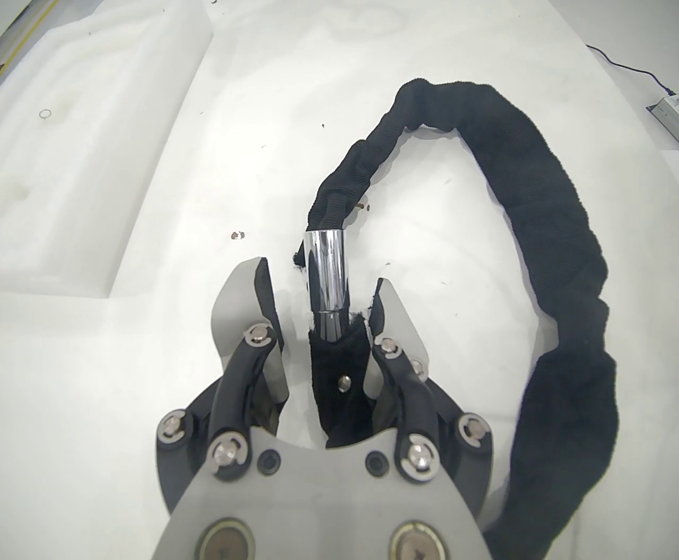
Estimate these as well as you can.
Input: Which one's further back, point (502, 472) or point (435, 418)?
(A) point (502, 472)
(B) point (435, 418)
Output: A
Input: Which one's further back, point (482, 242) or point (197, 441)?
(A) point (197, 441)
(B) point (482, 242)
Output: B
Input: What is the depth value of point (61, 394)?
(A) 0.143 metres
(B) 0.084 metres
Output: A
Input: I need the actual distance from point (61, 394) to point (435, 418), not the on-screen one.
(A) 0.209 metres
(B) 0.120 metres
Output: A
